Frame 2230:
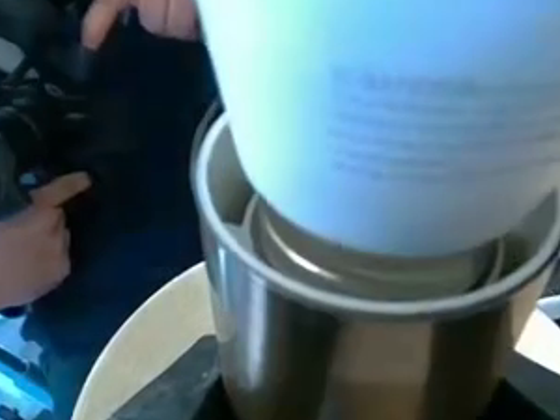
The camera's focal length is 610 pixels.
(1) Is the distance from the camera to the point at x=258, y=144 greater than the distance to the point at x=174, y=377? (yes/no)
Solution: No
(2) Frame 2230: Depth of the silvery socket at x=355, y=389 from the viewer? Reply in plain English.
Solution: 6.5 cm, roughly.
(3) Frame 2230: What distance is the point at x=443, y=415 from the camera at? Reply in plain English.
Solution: Estimated at 7.0 cm.
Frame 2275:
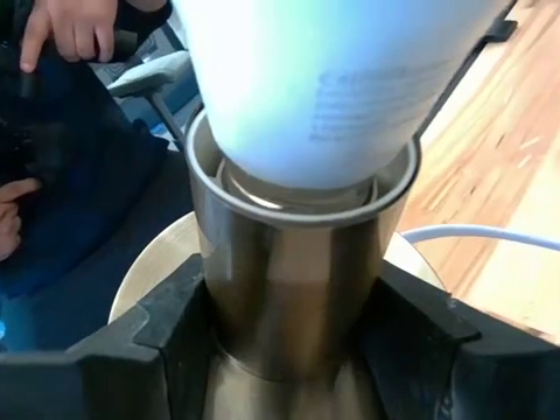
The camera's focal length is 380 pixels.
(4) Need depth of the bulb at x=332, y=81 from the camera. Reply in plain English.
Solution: Looks like 4.4 cm.
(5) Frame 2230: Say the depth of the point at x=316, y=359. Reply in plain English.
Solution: The point at x=316, y=359 sits about 6.4 cm away.
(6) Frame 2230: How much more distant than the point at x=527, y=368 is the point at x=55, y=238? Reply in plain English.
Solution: About 29.8 cm further away.
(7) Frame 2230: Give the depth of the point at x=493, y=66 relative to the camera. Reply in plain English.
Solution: Estimated at 4.5 cm.
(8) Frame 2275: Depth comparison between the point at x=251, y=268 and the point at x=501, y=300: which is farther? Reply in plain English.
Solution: It would be the point at x=501, y=300.
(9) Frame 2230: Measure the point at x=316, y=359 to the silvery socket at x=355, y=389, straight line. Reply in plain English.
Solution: ~0.6 cm
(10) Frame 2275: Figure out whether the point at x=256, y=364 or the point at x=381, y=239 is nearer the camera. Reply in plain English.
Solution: Going with the point at x=381, y=239.
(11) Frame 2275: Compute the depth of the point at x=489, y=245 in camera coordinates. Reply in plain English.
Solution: Maybe 26.6 cm.
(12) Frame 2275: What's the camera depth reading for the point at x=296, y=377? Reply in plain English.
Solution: About 8.8 cm.
